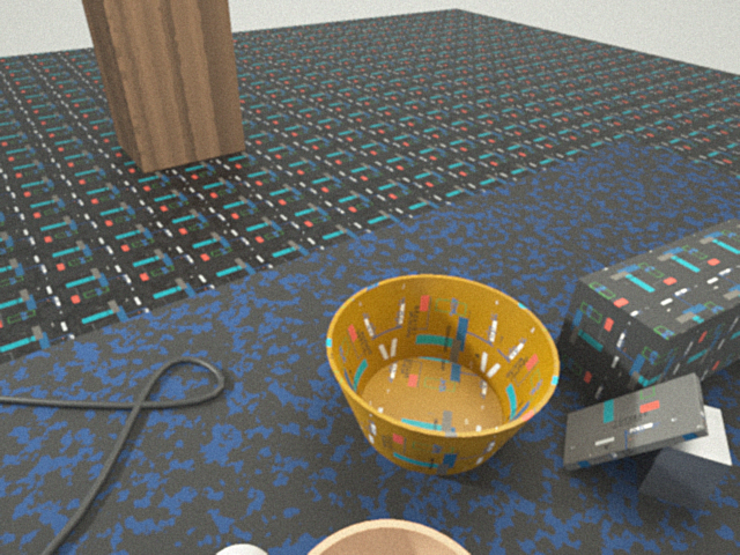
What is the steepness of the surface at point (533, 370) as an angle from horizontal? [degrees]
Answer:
72
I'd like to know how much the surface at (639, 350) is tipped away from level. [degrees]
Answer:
90
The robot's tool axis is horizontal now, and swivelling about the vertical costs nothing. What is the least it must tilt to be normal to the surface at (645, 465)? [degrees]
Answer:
0
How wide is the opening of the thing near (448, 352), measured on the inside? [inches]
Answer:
6
